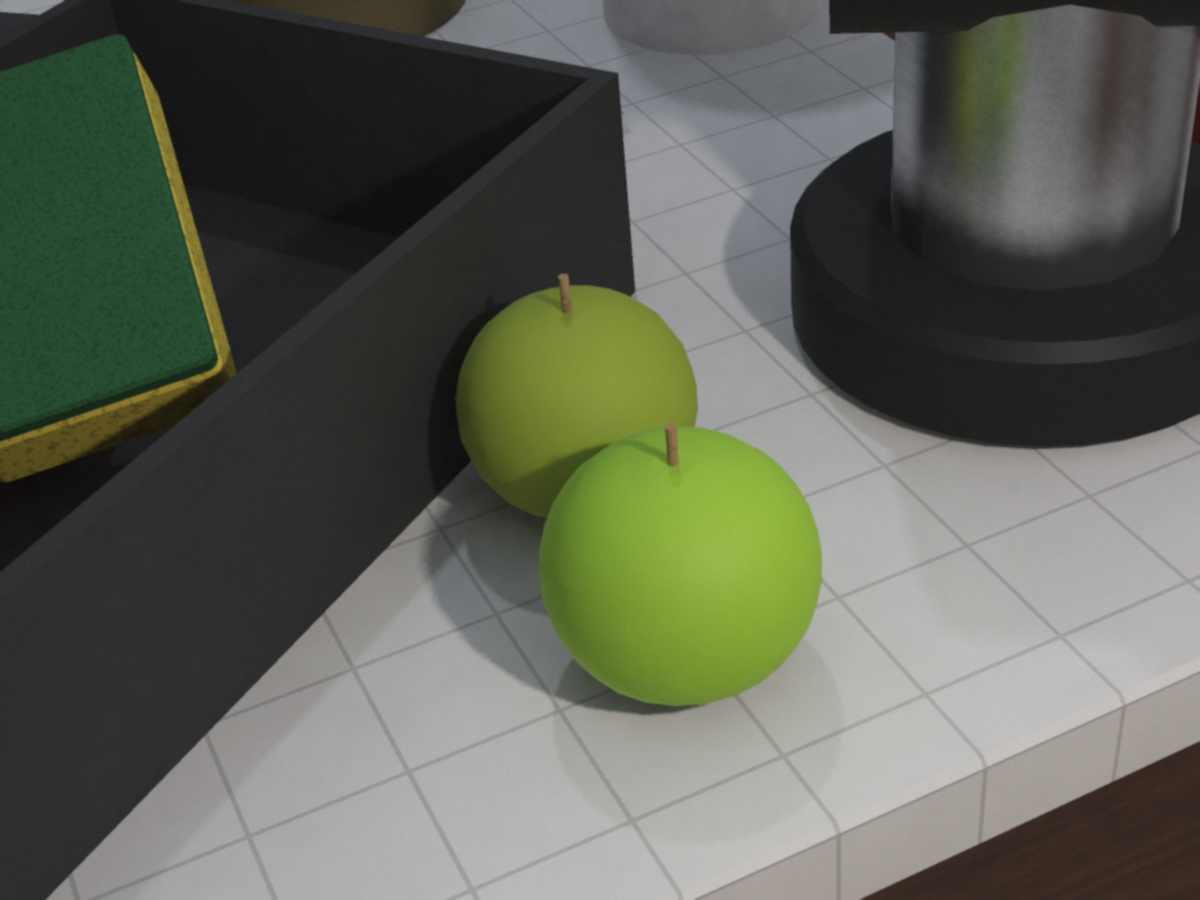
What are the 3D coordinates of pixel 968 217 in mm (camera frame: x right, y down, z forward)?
(98, -62, 474)

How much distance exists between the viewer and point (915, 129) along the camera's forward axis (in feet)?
1.56

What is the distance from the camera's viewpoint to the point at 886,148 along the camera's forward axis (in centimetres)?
54.7

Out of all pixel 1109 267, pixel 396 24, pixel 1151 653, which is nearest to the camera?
pixel 1151 653

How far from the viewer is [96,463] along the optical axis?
504mm

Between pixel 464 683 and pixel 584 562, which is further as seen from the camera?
pixel 464 683

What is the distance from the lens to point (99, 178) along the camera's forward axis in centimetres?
43.9

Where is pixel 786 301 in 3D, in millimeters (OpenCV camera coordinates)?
(57, -46, 547)

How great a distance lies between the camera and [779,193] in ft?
1.97

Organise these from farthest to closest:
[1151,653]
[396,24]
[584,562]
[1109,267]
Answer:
[396,24] > [1109,267] > [1151,653] > [584,562]

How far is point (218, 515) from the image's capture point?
15.88 inches

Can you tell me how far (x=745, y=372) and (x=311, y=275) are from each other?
0.15 metres

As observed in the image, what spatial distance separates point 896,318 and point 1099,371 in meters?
0.05

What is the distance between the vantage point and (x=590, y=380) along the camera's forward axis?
434mm

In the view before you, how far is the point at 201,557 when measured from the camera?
0.40 m

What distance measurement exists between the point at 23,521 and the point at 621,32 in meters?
0.33

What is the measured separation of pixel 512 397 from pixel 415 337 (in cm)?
3.5

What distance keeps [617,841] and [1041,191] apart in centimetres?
20.2

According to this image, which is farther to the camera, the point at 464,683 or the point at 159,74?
the point at 159,74

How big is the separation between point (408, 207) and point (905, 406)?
0.612ft

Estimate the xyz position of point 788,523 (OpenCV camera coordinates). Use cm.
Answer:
(4.1, 1.6, 38.9)

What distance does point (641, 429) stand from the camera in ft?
1.44
